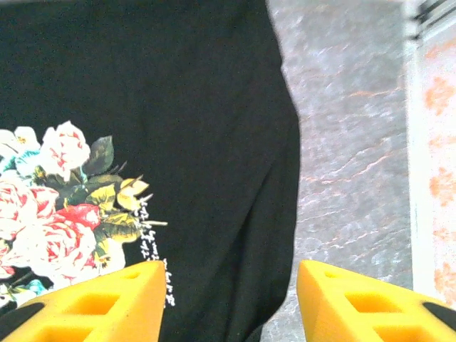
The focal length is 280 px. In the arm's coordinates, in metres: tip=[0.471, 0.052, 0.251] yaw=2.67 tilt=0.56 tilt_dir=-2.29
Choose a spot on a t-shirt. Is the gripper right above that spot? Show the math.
T-shirt: at (133, 100)
Where the gripper would land: (201, 217)
Gap right in the image ≈ -0.079 m
Gap up in the image ≈ 0.134 m
Image right, in the arm's axes = (cos(yaw), sin(yaw)) = (cos(2.67), sin(2.67)) = (-0.891, 0.454)
Image up, in the arm's axes = (-sin(yaw), cos(yaw)) = (-0.454, -0.891)
Move = gap right × image right + gap up × image up = -0.079 × (-0.891, 0.454) + 0.134 × (-0.454, -0.891) = (0.010, -0.155) m
Goal = tip + move = (0.471, 0.052) + (0.010, -0.155) = (0.481, -0.103) m
Distance to move = √(0.010² + (-0.155)²) = 0.155 m
Lined up (within 0.02 m)? 0.155 ≥ 0.02, so no
